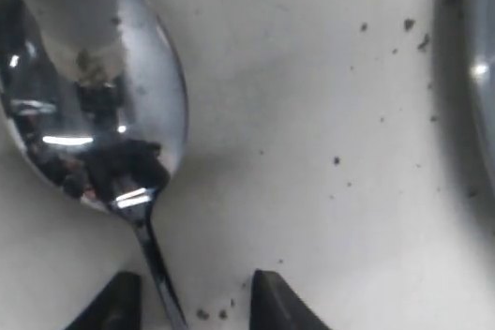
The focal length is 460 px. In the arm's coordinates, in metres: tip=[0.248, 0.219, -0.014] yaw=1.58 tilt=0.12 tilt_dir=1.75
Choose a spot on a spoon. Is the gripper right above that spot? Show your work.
Spoon: at (86, 69)
Going straight down, the gripper lands at: (197, 300)
Error right in the picture ≈ -0.024 m
Error up in the picture ≈ 0.059 m
Picture right, in the arm's axes = (cos(yaw), sin(yaw)) = (cos(1.58), sin(1.58)) = (-0.009, 1.000)
Picture up, in the arm's axes = (-sin(yaw), cos(yaw)) = (-1.000, -0.009)
Move = error right · picture right + error up · picture up = -0.024 · (-0.009, 1.000) + 0.059 · (-1.000, -0.009) = (-0.059, -0.025) m
Target = tip + move = (0.248, 0.219) + (-0.059, -0.025) = (0.189, 0.194) m
Length of the move = √((-0.059)² + (-0.025)²) = 0.064 m
Lined up (within 0.02 m)? 0.064 ≥ 0.02, so no
